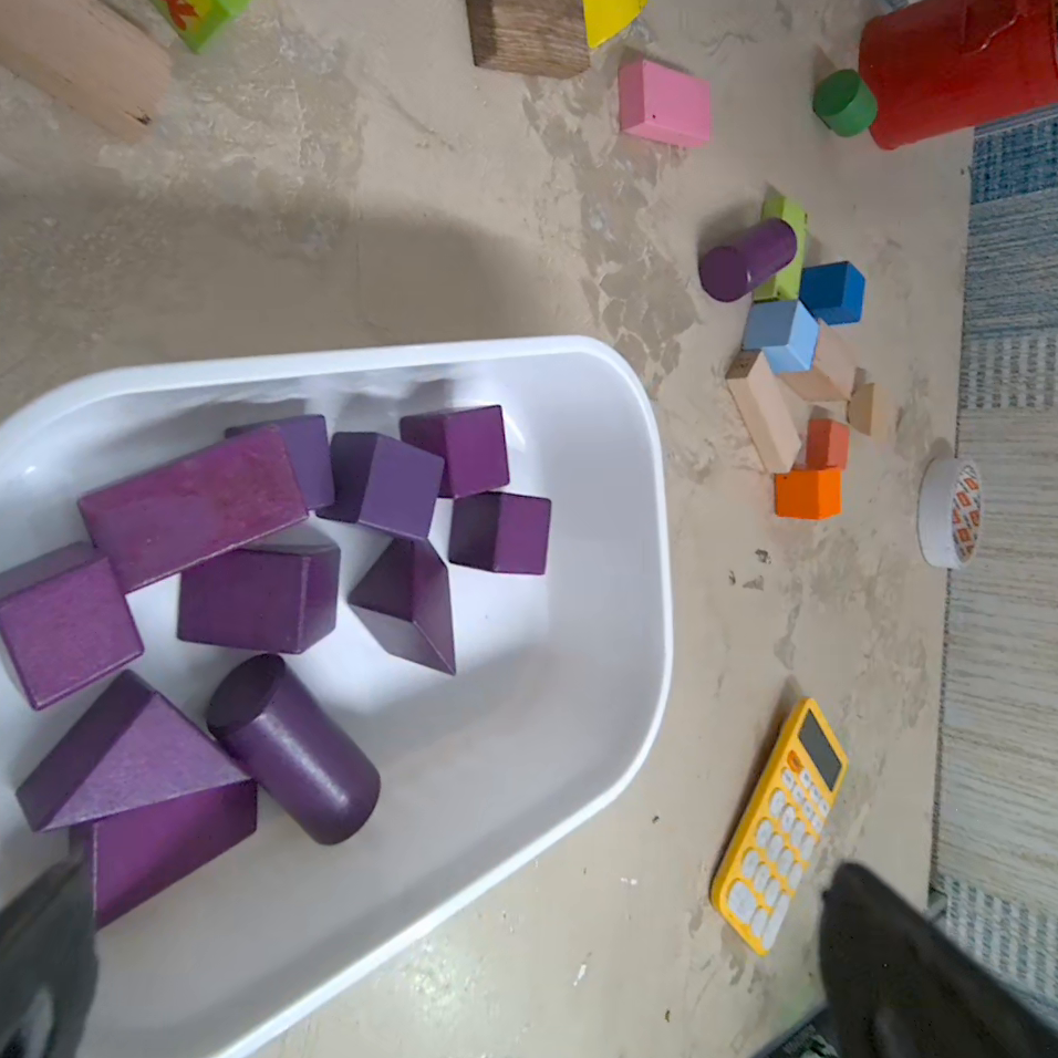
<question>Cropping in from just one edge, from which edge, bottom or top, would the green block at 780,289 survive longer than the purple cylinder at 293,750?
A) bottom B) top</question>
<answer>A</answer>
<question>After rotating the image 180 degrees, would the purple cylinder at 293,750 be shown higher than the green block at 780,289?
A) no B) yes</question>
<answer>B</answer>
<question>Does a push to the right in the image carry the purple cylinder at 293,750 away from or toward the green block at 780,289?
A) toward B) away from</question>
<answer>A</answer>
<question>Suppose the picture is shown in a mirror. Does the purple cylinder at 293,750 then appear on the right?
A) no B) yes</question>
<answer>B</answer>
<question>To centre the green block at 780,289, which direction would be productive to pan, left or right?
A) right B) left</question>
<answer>A</answer>
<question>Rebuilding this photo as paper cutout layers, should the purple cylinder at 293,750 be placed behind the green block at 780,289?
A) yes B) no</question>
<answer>B</answer>
